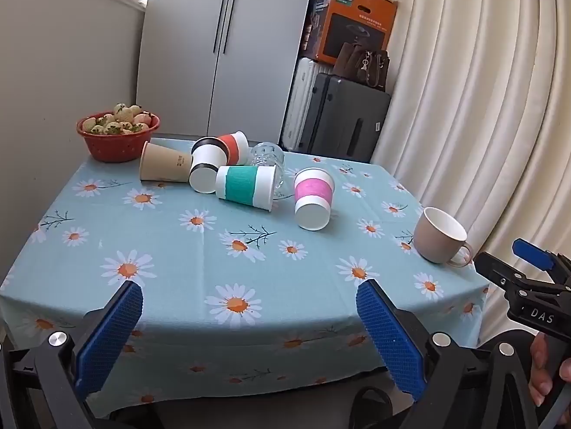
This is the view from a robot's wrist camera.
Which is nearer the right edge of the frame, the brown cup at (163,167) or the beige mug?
the beige mug
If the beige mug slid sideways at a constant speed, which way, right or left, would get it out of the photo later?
left
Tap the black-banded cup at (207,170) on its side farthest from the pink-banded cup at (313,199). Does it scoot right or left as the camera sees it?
right
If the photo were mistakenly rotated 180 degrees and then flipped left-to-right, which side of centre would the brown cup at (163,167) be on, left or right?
left
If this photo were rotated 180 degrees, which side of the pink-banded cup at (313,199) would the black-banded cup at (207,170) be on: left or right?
right
